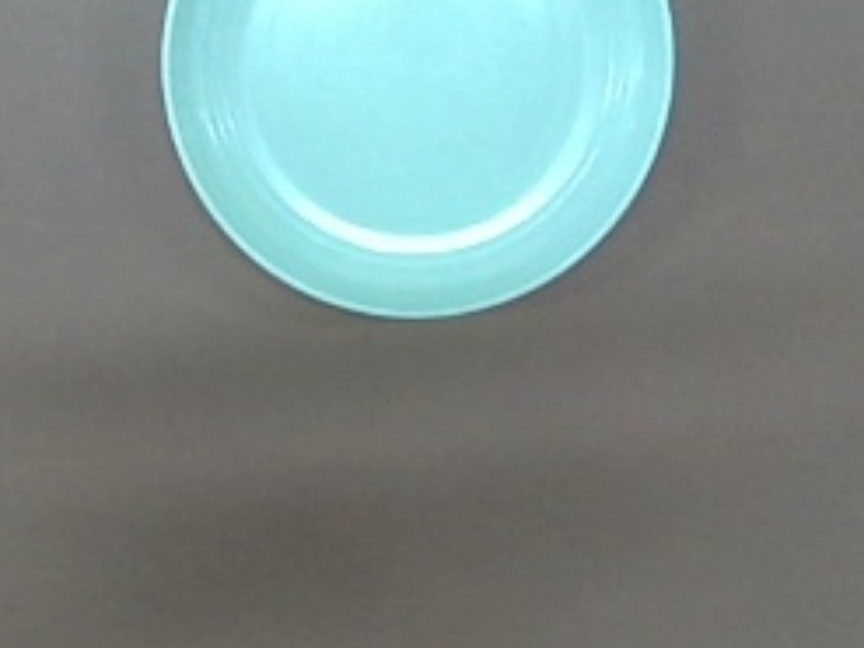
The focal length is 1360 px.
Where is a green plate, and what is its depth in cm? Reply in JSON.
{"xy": [418, 15], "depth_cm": 54.0}
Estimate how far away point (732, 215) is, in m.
0.558
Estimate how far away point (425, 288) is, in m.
0.546
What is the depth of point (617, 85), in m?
0.536
